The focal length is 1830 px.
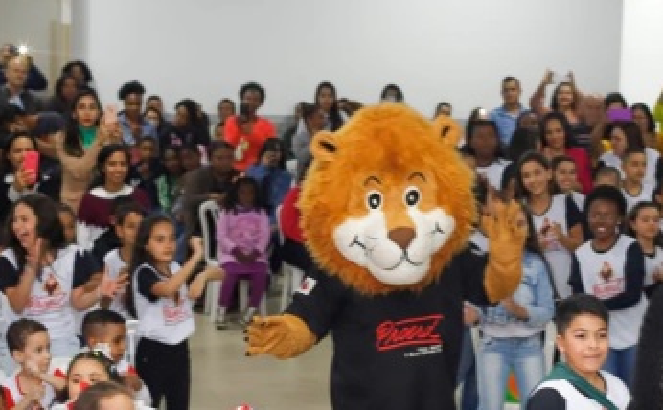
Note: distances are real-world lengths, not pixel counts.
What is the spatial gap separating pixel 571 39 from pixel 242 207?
6.65m

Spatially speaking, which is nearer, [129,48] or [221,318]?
[221,318]

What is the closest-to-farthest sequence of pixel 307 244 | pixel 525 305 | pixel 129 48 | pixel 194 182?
pixel 307 244
pixel 525 305
pixel 194 182
pixel 129 48

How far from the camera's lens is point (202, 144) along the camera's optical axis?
45.8ft

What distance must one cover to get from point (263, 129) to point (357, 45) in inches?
122

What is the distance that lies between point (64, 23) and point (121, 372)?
10.6 meters

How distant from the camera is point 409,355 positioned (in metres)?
6.50

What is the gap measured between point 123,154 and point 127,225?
1233 millimetres

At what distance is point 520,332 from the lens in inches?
315

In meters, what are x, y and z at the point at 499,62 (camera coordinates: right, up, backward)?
(1.59, 1.35, -17.33)

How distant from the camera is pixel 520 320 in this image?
7.97m

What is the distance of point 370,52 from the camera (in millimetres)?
16846

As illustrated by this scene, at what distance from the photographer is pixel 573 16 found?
17.6m

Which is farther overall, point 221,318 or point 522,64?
point 522,64

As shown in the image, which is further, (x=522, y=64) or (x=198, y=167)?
(x=522, y=64)

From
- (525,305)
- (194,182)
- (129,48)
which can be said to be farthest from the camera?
(129,48)

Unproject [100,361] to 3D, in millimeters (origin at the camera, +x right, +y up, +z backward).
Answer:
(-786, -532, -6252)

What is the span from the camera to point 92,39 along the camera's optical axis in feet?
52.7

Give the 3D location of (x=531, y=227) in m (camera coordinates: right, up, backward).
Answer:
(0.94, -0.10, -8.53)

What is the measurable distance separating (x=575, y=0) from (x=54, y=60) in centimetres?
500

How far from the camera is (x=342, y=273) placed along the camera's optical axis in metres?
6.54

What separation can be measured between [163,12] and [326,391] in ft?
21.7

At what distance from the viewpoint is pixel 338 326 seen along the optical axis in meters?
6.62
